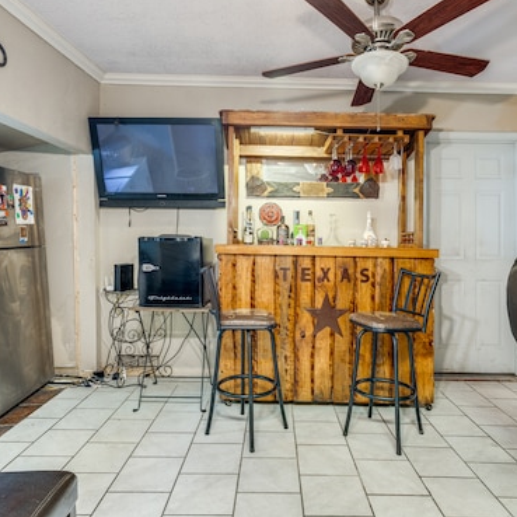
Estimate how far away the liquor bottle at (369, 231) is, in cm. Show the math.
Edges: (369, 211), (369, 247)
Actual size ≈ 28.7 cm
Size in the image = 247 − 211 = 36 px
Focal length ≈ 400 px
Depth = focal length × actual size / size in the image = 400 × 28.7 / 36 = 318.9 cm
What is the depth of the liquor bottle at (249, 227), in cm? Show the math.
Edges: (248, 205), (248, 244)
Actual size ≈ 32.7 cm
Size in the image = 244 − 205 = 39 px
Depth = focal length × actual size / size in the image = 400 × 32.7 / 39 = 335.4 cm
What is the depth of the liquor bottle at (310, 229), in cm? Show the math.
Edges: (311, 209), (310, 245)
Actual size ≈ 30.4 cm
Size in the image = √((311 − 310)² + (245 − 209)²) = 36 px
Depth = focal length × actual size / size in the image = 400 × 30.4 / 36 = 337.8 cm
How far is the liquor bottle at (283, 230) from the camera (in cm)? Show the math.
Edges: (283, 215), (283, 245)
Actual size ≈ 24.7 cm
Size in the image = 245 − 215 = 30 px
Depth = focal length × actual size / size in the image = 400 × 24.7 / 30 = 329.3 cm
